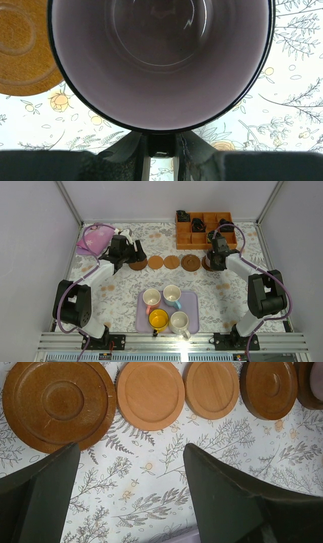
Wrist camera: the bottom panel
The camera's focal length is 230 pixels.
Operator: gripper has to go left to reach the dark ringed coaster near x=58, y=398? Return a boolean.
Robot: True
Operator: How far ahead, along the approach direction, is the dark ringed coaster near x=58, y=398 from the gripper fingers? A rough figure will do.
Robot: 8 cm
